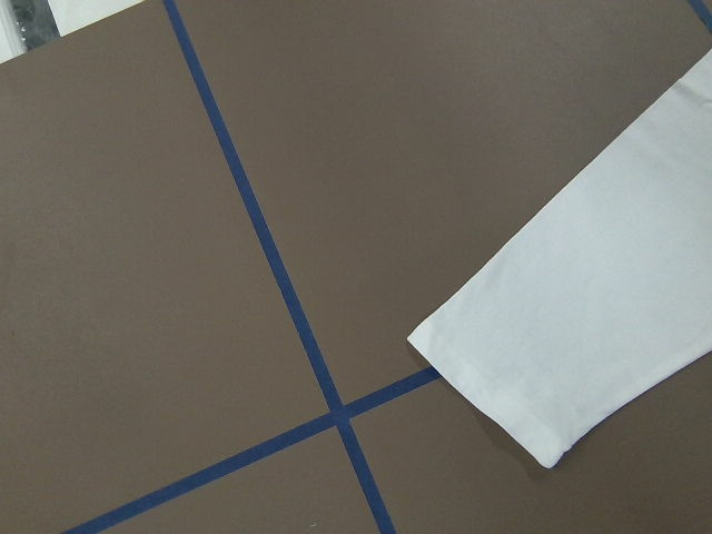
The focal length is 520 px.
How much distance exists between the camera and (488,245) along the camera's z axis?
0.388 m

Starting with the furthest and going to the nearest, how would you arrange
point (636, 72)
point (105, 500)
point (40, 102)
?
point (40, 102)
point (636, 72)
point (105, 500)

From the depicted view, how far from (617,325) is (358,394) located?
0.627ft

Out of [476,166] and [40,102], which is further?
[40,102]

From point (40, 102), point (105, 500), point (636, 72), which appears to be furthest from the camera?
point (40, 102)

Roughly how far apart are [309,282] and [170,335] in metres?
0.112

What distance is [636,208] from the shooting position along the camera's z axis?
387mm

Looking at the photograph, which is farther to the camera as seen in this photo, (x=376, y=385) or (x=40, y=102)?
(x=40, y=102)

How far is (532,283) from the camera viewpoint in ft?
1.243

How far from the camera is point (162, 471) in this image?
367 mm

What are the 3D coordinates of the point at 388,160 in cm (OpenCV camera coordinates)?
(2.5, -8.6, 40.8)

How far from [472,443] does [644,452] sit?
0.115 metres

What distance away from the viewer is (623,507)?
1.121ft

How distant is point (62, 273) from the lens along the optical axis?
0.405 metres

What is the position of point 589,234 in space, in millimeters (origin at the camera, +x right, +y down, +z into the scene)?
(173, -27, 384)

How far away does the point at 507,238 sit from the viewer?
0.388 m

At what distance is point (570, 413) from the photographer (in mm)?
355

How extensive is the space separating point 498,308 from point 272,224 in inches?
7.20

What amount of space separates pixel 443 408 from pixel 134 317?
24.0 centimetres

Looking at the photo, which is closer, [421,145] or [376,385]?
[376,385]

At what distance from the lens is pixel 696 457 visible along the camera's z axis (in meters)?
0.346

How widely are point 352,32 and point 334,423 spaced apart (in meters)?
0.317

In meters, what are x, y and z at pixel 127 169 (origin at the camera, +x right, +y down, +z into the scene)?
(-0.187, -0.082, 0.422)
